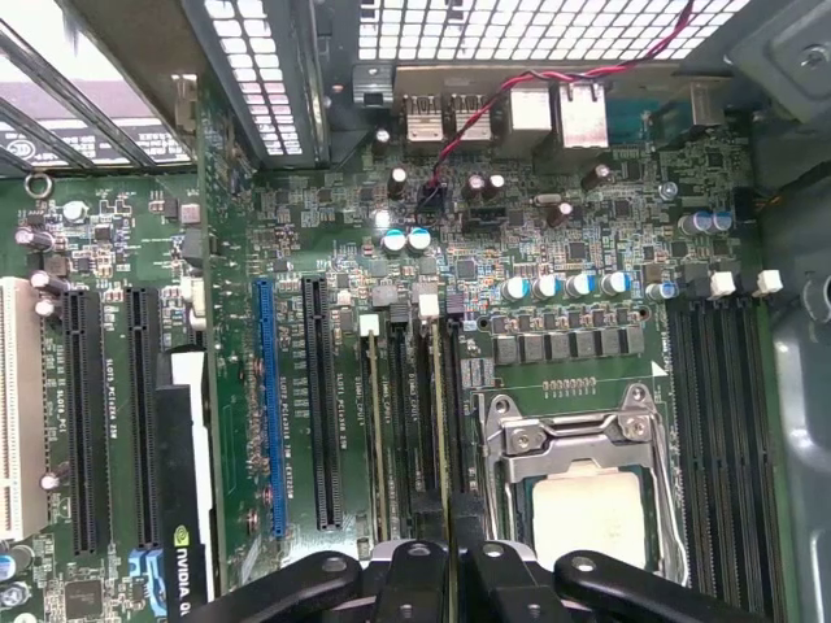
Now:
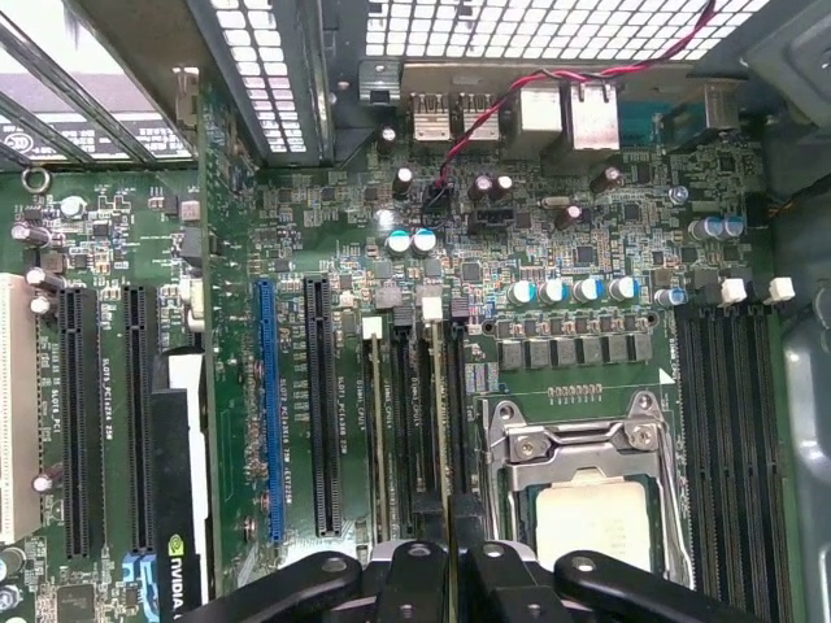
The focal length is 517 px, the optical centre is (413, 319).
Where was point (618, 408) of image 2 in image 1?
[612, 400]
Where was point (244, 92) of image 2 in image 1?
[241, 97]
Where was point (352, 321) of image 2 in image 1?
[350, 319]
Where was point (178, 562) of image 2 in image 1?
[184, 552]
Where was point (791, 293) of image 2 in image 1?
[779, 286]
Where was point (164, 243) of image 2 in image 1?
[164, 245]
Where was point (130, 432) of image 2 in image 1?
[134, 431]
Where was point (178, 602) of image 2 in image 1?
[184, 591]
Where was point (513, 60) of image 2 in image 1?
[502, 61]
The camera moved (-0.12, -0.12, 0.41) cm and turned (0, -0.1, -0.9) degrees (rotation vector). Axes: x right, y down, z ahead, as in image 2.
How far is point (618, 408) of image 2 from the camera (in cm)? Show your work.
Match in image 1: (612, 400)
Lens distortion: small
Corrected for the turn = (612, 400) rotated by (0, 0.1, 0.9) degrees = (612, 403)
Shift in x = 612 - 618 = -6 px, too small to triangulate
Estimated depth ≈ 19.9 cm
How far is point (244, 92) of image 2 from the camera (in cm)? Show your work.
Match in image 1: (241, 97)
Lens distortion: small
Corrected for the turn = (241, 97) rotated by (0, 0.1, 0.9) degrees = (246, 94)
Shift in x = 246 - 244 = 2 px, too small to triangulate
Estimated depth ≈ 13.3 cm
